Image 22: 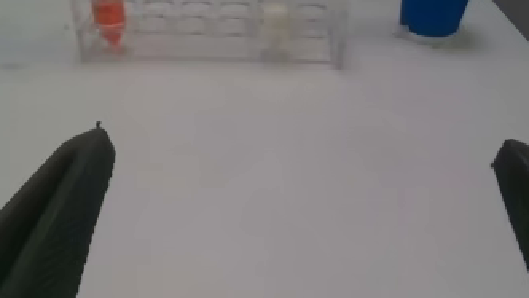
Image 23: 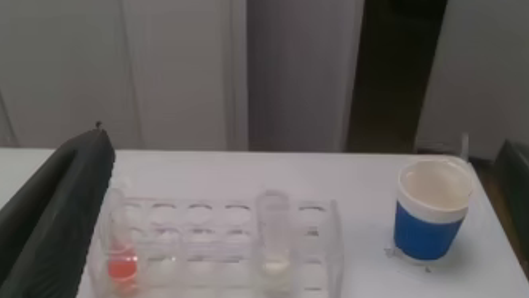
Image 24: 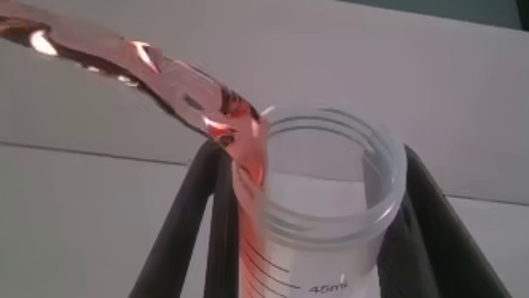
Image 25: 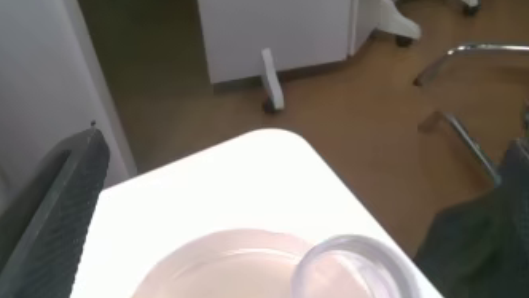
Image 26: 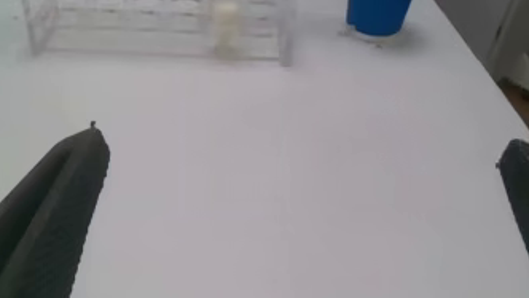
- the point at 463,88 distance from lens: 48 cm.
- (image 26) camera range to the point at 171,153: 38 cm.
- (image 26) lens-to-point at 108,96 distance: 43 cm.
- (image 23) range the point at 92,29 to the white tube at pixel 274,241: 107 cm.
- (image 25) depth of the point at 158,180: 30 cm.
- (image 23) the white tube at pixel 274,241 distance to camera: 47 cm.
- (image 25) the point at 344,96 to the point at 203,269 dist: 129 cm.
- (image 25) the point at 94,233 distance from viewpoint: 28 cm.
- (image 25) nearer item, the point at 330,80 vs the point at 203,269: The point at 203,269.
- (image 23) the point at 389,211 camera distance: 60 cm.
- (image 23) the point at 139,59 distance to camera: 136 cm.
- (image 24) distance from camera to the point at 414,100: 123 cm.
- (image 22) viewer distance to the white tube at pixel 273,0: 46 cm.
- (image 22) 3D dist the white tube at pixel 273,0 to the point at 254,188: 20 cm.
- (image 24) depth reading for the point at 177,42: 113 cm.
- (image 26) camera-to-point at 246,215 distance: 34 cm.
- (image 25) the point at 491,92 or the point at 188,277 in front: The point at 188,277.
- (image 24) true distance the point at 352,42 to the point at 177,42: 39 cm.
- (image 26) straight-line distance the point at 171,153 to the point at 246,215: 8 cm.
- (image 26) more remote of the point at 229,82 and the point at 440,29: The point at 440,29.
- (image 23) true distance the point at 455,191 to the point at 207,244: 24 cm.
